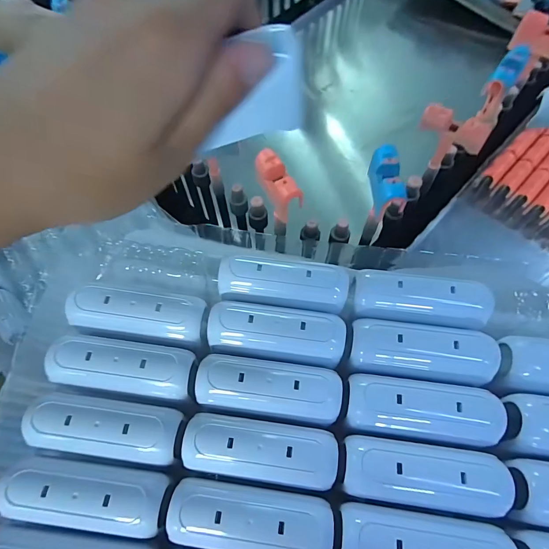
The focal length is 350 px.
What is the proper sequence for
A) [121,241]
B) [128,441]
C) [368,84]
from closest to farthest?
[128,441]
[121,241]
[368,84]

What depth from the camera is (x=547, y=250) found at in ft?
2.108

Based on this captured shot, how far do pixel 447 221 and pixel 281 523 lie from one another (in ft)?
2.093

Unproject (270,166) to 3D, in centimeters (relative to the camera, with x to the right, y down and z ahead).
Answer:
(-0.7, -11.0, 39.4)

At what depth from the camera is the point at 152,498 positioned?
5.74 inches

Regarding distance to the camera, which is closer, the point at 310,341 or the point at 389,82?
the point at 310,341

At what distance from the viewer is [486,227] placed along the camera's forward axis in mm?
663

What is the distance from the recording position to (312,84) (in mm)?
1189

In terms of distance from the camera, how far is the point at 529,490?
15.3cm

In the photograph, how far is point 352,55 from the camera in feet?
4.356

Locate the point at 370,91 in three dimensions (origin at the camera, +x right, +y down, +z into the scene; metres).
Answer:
(0.327, -0.619, 1.337)

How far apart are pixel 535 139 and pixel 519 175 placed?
0.366 ft

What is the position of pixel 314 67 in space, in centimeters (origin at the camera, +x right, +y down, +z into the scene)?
(11.2, -60.7, 115.8)

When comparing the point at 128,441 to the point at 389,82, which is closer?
the point at 128,441

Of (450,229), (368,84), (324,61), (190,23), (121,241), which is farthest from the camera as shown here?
(368,84)

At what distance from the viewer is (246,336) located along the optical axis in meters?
0.188

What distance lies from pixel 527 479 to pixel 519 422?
2.6 cm

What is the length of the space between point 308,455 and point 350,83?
4.712 ft

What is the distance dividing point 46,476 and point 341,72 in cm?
147.6

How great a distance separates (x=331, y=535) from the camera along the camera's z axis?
142mm

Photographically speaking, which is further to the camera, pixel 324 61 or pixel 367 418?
pixel 324 61

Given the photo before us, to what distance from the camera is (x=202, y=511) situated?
14.2cm

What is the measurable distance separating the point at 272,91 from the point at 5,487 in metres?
0.221
